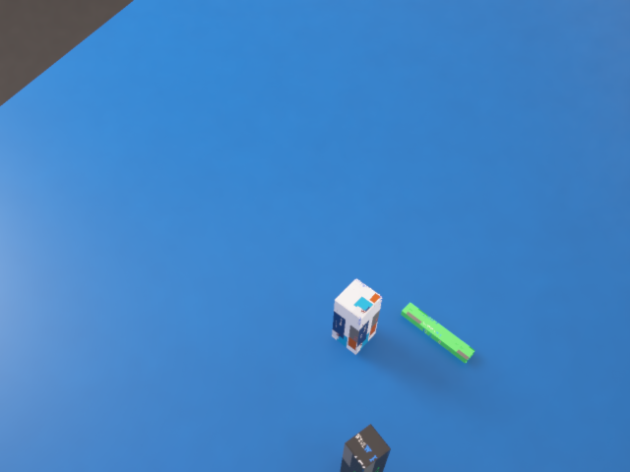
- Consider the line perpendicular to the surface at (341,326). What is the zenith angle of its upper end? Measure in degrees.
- About 90°
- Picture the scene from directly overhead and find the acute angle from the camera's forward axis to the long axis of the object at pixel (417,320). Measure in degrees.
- About 48°
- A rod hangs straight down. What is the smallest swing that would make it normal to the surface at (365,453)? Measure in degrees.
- About 0°
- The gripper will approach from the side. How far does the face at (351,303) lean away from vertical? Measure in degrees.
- About 89°
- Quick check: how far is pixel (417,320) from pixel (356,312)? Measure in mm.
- About 79 mm
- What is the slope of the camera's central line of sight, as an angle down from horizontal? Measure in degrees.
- About 52°
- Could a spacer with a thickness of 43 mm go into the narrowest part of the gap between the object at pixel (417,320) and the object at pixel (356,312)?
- No
